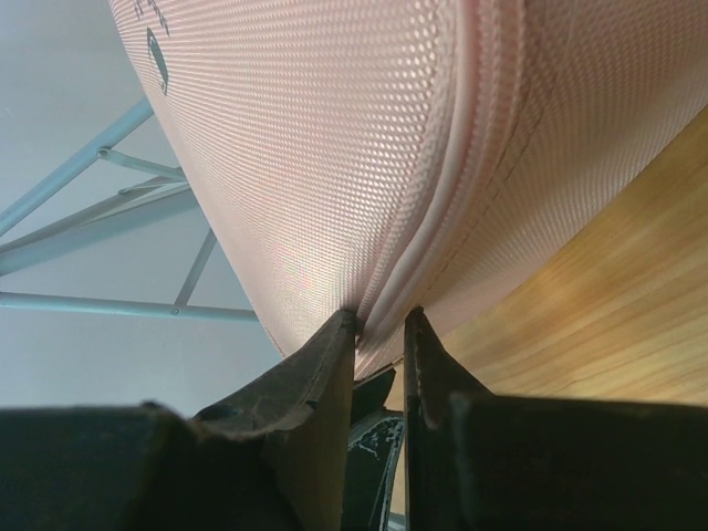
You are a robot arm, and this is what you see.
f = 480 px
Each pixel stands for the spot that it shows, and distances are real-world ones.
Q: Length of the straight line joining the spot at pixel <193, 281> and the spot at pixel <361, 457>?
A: Roughly 0.343 metres
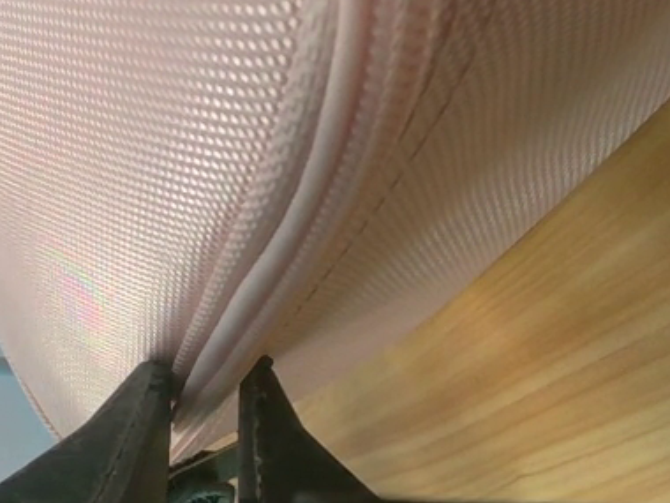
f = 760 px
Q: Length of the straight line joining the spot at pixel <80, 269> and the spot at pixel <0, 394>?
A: Roughly 0.824 metres
